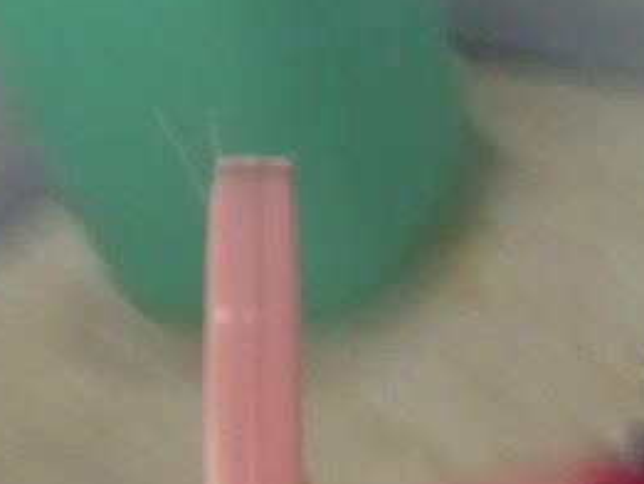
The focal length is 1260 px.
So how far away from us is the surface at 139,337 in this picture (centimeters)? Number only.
68.0

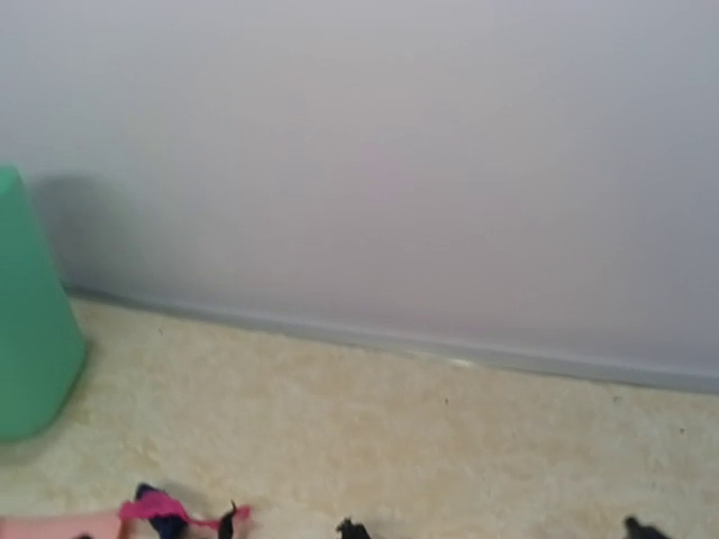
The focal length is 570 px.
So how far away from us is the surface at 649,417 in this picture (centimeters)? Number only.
52.8

